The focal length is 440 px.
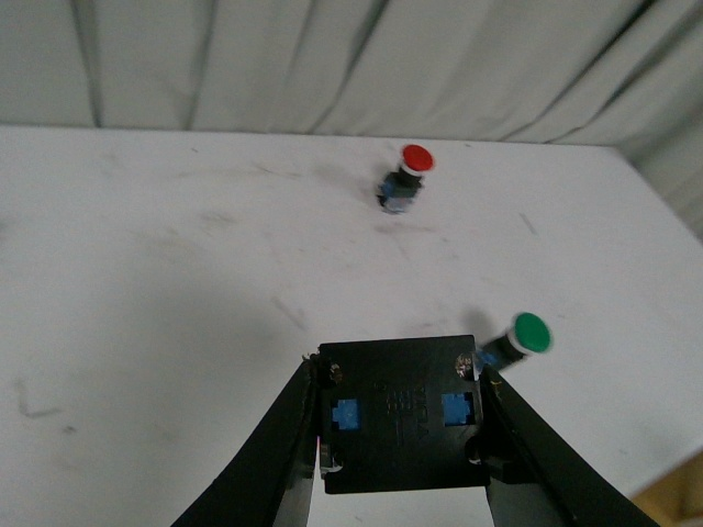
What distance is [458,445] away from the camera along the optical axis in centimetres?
8.3

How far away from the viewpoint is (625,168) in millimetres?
825

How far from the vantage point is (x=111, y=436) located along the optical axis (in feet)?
0.937

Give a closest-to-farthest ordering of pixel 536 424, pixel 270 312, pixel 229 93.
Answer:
pixel 536 424 → pixel 270 312 → pixel 229 93

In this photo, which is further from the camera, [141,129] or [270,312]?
[141,129]

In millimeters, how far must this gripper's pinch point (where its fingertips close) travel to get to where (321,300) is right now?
308

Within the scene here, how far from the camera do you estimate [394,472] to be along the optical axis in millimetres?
82

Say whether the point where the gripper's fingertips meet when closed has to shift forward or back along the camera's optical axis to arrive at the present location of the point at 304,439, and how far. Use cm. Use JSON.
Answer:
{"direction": "back", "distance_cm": 2.8}

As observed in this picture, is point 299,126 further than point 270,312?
Yes

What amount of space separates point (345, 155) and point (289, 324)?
25.3cm

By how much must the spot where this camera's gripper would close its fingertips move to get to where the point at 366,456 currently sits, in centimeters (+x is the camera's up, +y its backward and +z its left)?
(-1.4, 1.9, 0.6)

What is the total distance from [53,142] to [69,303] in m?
0.173

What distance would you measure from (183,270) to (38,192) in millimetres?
138

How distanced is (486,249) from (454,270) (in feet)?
0.221

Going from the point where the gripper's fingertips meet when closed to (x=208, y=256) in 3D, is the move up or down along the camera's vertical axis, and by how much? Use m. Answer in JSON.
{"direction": "up", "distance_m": 0.033}

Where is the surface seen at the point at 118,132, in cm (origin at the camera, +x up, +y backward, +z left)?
(13.7, -43.4, 23.4)

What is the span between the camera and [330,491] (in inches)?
3.27

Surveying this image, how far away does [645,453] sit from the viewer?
437 millimetres

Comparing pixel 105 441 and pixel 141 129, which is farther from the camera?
pixel 141 129

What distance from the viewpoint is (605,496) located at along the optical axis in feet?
0.207

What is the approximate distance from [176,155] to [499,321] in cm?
38.0

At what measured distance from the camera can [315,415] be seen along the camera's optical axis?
84 mm

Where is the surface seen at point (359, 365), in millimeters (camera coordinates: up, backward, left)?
(-19, -88, -1)

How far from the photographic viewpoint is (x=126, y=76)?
382 millimetres

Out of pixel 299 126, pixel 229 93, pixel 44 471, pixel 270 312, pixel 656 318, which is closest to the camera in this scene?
pixel 44 471

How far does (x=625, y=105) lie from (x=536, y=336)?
0.531 metres

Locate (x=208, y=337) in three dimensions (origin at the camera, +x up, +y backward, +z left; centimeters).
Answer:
(-5.4, -34.8, 11.5)
